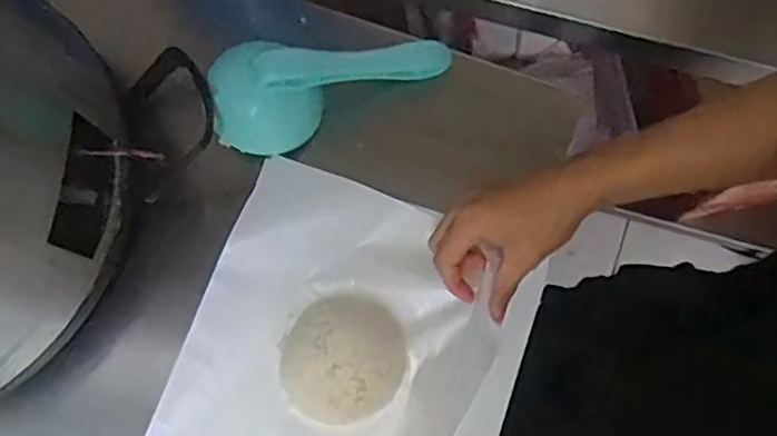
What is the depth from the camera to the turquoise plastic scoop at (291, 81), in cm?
57.0
